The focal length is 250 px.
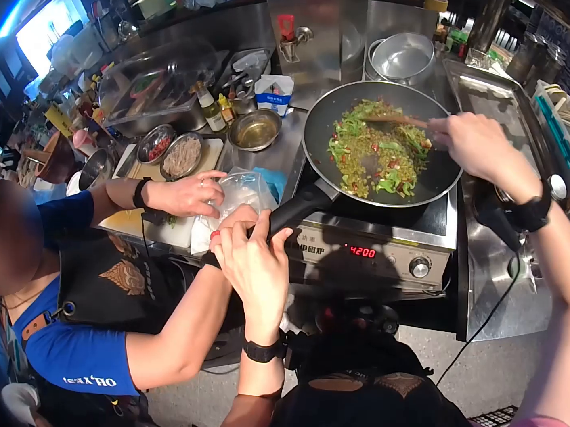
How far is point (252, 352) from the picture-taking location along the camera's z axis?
294 millimetres

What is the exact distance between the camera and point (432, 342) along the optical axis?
1.069 metres

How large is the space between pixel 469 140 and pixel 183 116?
823mm

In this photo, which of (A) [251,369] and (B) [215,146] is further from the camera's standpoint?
(B) [215,146]

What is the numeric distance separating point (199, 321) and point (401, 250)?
372 millimetres

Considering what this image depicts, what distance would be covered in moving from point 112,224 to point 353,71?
93.2 centimetres

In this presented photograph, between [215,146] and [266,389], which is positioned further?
[215,146]

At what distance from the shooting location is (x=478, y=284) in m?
0.363

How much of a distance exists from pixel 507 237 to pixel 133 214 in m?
0.906

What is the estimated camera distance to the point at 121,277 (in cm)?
35.8

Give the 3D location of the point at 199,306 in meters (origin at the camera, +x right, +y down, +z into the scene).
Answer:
(-0.126, 0.128, 0.319)

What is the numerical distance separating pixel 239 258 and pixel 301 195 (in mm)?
135

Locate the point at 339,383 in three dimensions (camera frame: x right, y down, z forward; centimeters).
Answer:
(6.4, 23.5, 27.6)

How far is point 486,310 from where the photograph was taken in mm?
335

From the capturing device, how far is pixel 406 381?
0.244 metres

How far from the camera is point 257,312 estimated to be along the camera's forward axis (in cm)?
28.5

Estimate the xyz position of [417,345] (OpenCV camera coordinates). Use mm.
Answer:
(717, 753, 1096)

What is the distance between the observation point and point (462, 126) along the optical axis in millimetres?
218

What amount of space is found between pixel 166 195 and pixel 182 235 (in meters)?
0.203

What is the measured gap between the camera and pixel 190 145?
68.3 centimetres
